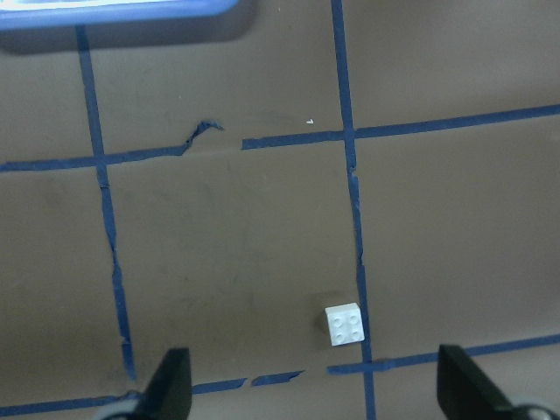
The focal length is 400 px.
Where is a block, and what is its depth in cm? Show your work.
Location: (345, 317)
Edge pixels: (341, 305), (348, 342)
Size in the image = sqrt((348 - 341)**2 + (342 - 305)**2) = 38 px
Real size ~ 3.5 cm
Depth = focal length * real size / size in the image = 400 * 3.5 / 38 = 36.8 cm
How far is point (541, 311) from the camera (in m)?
0.420
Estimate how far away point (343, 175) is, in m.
0.397
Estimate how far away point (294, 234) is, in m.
0.398
